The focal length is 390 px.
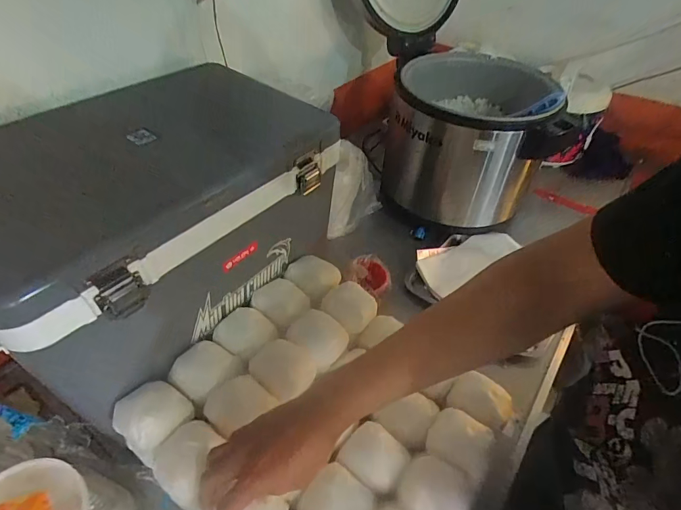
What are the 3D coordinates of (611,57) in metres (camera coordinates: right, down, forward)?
(0.767, -0.559, 1.113)

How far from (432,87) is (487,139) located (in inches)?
12.17

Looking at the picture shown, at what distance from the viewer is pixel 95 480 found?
1.638 feet

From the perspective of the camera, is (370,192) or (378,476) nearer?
(378,476)

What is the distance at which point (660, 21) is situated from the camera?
992mm

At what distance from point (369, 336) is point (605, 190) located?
3.286 feet

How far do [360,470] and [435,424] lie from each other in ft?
0.399

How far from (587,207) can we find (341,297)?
972mm

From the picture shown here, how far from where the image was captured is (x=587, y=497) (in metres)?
0.343

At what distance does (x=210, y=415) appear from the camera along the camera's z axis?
0.498 metres

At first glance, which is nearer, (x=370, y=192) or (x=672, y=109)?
(x=370, y=192)

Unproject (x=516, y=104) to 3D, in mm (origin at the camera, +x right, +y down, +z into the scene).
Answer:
(498, -424, 1110)

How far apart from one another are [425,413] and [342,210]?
493 mm

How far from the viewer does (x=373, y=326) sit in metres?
0.634

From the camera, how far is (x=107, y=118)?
23.90 inches

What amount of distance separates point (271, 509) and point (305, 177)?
42.2cm

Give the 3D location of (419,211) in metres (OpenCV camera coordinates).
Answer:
(0.194, -0.106, 0.973)

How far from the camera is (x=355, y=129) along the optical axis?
1.504 meters

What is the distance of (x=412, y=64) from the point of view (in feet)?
3.200

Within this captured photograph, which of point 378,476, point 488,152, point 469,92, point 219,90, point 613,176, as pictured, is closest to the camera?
point 378,476

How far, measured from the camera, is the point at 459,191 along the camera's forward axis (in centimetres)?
90.3

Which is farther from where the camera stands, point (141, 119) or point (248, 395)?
point (141, 119)

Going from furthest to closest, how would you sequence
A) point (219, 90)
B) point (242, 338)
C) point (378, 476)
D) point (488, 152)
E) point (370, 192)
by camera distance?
point (370, 192), point (488, 152), point (219, 90), point (242, 338), point (378, 476)
